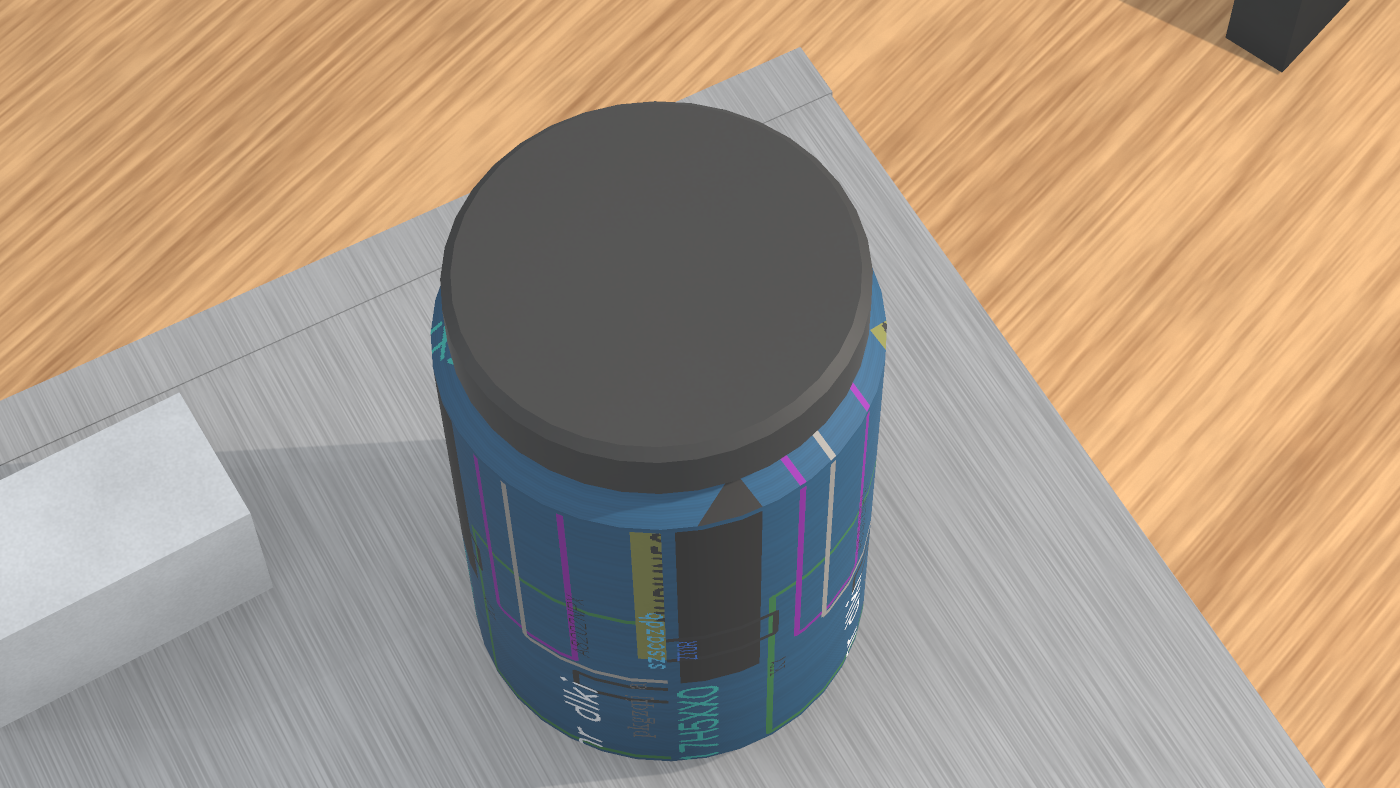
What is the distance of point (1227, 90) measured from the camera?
193.8 cm

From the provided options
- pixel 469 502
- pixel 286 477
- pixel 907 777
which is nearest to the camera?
pixel 469 502

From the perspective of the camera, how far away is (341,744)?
59.1 centimetres

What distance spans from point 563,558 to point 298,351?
0.151m

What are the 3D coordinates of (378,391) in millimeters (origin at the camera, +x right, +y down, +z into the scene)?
(-73, -1, 636)

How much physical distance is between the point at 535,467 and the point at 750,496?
39 mm

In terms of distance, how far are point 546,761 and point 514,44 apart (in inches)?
55.81

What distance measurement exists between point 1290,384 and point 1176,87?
247 mm

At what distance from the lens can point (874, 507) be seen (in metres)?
0.619

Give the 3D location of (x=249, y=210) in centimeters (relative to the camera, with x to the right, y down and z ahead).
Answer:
(-30.6, -12.5, 189.4)

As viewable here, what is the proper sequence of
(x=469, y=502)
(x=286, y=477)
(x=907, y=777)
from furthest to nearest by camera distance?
(x=286, y=477)
(x=907, y=777)
(x=469, y=502)

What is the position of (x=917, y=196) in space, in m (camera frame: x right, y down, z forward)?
(0.148, -0.134, 1.894)

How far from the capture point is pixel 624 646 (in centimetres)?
53.6

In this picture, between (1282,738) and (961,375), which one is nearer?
(1282,738)

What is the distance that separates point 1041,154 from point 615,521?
1451 mm

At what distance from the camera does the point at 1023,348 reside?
183.1 cm

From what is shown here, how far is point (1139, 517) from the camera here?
1.765m

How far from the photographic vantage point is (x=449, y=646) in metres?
0.602

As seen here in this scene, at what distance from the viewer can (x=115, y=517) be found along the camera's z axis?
58.1 cm

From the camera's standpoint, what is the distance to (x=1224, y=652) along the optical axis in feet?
1.967

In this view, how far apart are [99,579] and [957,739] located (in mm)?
182

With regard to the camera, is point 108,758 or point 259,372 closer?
point 108,758

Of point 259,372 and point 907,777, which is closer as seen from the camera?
point 907,777
